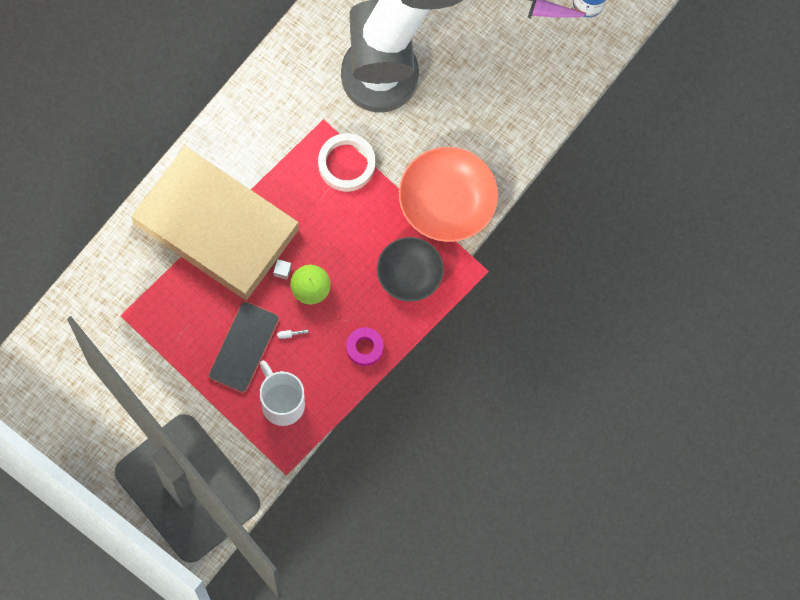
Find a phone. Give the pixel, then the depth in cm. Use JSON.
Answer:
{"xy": [243, 347], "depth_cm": 388.4}

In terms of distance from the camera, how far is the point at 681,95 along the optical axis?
4.724m

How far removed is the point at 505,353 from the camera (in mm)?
4569

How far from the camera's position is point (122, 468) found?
3.822 meters

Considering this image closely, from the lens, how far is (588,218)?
4.648 m

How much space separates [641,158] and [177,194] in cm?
119.2

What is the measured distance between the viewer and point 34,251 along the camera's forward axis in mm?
4597

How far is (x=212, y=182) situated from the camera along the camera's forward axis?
3.918 meters

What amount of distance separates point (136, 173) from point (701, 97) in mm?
1203

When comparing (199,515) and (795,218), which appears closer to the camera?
(199,515)

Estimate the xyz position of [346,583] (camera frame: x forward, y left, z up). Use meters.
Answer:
(4.439, 0.107, -0.565)

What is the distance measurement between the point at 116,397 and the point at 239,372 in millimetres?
241

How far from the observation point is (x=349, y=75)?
3991 millimetres

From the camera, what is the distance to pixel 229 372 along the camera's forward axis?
3872mm

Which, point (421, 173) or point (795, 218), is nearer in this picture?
point (421, 173)

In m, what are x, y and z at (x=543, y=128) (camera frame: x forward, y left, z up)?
(4.012, -0.259, 0.309)

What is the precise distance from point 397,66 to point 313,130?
25.2 centimetres
